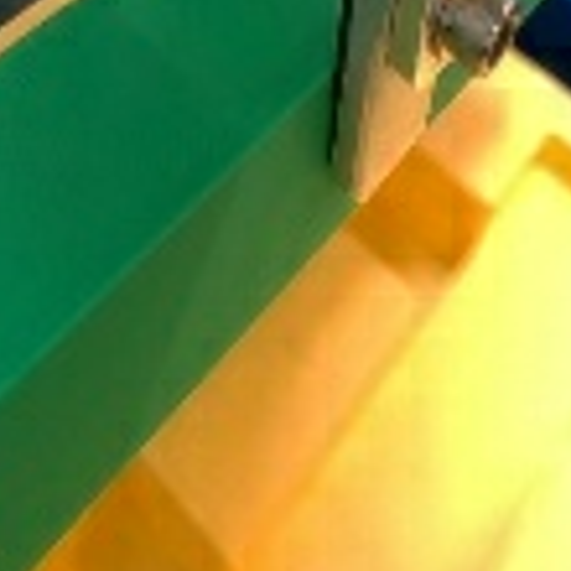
If you measured from the camera, would the spot at pixel [44, 495] or the spot at pixel [251, 500] be closer?
A: the spot at pixel [251, 500]
B: the spot at pixel [44, 495]

B

Compute the depth of the spot at pixel [75, 428] in camera coordinates.
A: 0.240 metres
B: 0.073 metres
C: 0.162 metres
D: 0.109 metres

D

Depth reading at the spot at pixel [101, 443]?
A: 0.117 metres
B: 0.057 metres

A

Compute the norm of the vector from the spot at pixel [75, 428] to the spot at pixel [101, 443]. Answer in m.

0.009 metres

What depth does the camera see the spot at pixel [38, 96] at?
A: 0.114 metres
B: 0.058 metres

A

How far back from the lens is the spot at pixel [537, 438]?
A: 0.283 metres
B: 0.201 metres

B

Camera-to-spot at pixel [454, 168] range?
A: 0.226 metres
B: 0.128 metres
C: 0.073 metres
D: 0.396 metres

A

